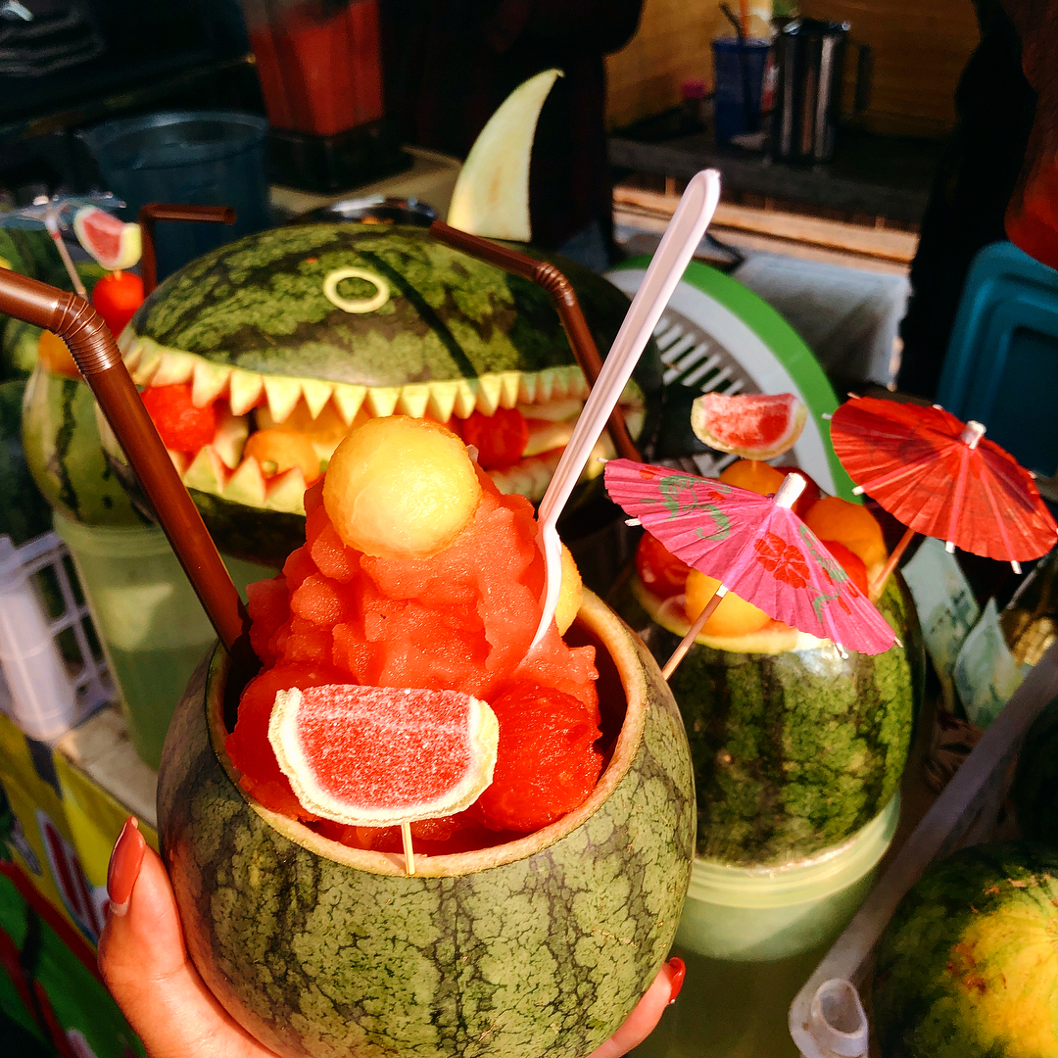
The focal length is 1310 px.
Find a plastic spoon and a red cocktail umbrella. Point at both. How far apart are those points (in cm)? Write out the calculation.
Plastic spoon: at (622, 364), depth ≈ 35.8 cm
Red cocktail umbrella: at (749, 553), depth ≈ 39.1 cm
Gap in the image plane ≈ 6.6 cm
Depth gap = 39.1 - 35.8 = 3.3 cm
Straight-line distance = √(gap in the image plane² + depth gap²) = √(6.6² + 3.3²) = 7.4 cm
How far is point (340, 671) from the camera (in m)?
0.388
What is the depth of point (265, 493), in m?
0.511
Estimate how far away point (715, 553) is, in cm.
39.0
